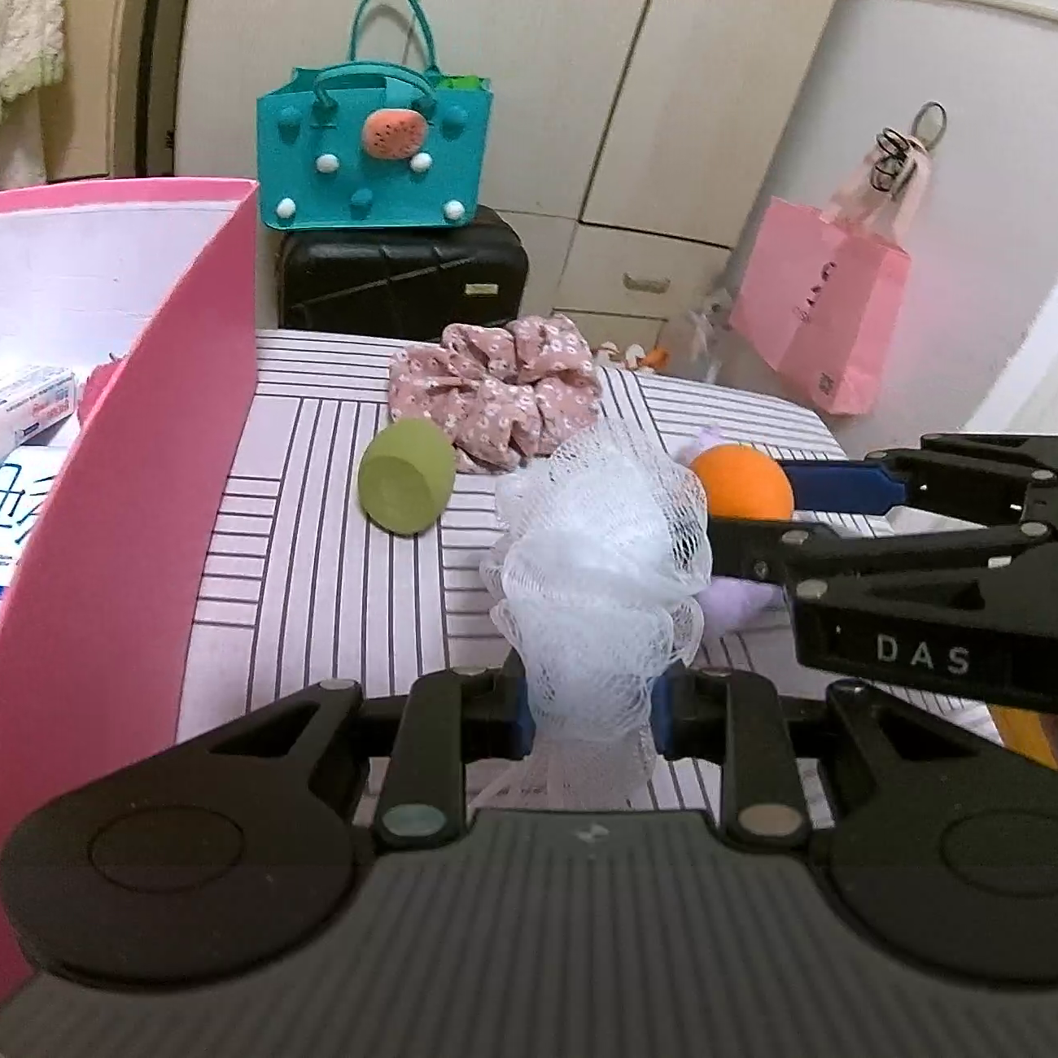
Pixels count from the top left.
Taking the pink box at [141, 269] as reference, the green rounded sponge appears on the right side in the photo.
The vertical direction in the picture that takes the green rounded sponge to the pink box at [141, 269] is up.
